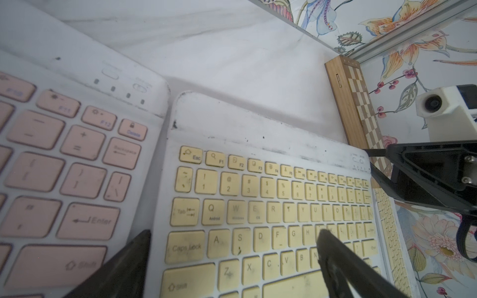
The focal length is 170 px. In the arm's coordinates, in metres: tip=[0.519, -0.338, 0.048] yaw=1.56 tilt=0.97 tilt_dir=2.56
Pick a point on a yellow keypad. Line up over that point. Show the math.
Yellow keypad: at (214, 157)
Where the gripper would land: (227, 237)
Error right in the picture ≈ -0.011 m
Error up in the picture ≈ 0.045 m
Picture right, in the arm's axes = (cos(yaw), sin(yaw)) = (cos(1.56), sin(1.56)) = (0.011, 1.000)
Picture up, in the arm's axes = (-sin(yaw), cos(yaw)) = (-1.000, 0.011)
Move = error right × picture right + error up × picture up = -0.011 × (0.011, 1.000) + 0.045 × (-1.000, 0.011) = (-0.045, -0.011) m
Target = tip + move = (0.519, -0.338) + (-0.045, -0.011) = (0.474, -0.349) m
Length of the move = √((-0.045)² + (-0.011)²) = 0.046 m
Lined up already (within 0.02 m)? 0.046 ≥ 0.02, so no
